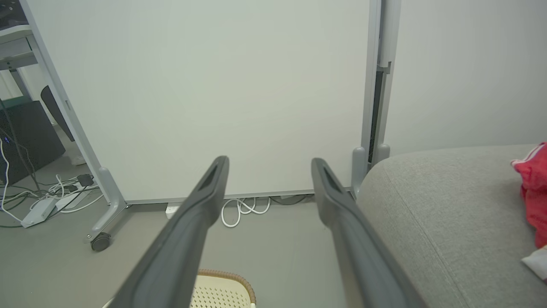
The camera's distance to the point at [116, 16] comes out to 549 mm.
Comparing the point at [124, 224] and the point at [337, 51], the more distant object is the point at [124, 224].
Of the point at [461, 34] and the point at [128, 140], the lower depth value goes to the point at [461, 34].
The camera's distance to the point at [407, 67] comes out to 578 mm.
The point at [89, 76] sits 626 mm from the camera.
